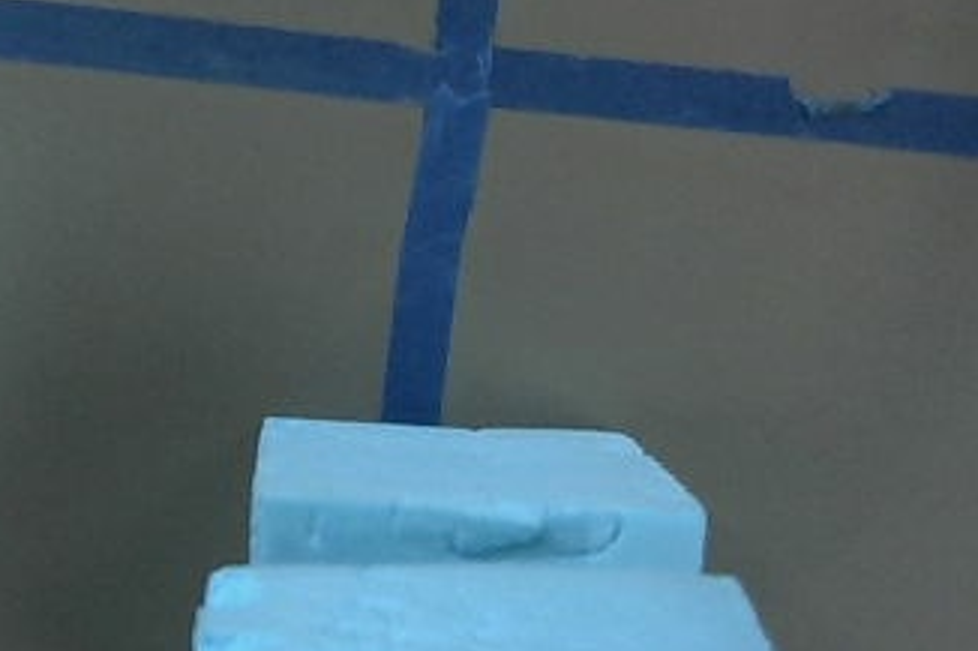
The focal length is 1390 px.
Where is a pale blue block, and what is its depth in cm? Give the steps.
Pixel: (340, 490)
Edge pixels: (254, 490), (695, 499)
Span in the image = √((695 - 254)² + (499 - 490)²) = 441 px
Real span ≈ 5.8 cm
Distance = focal length · real span / span in the image = 1390 · 5.8 / 441 = 18.3 cm
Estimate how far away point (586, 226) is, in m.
0.230
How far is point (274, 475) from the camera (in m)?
0.185
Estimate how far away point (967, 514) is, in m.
0.236
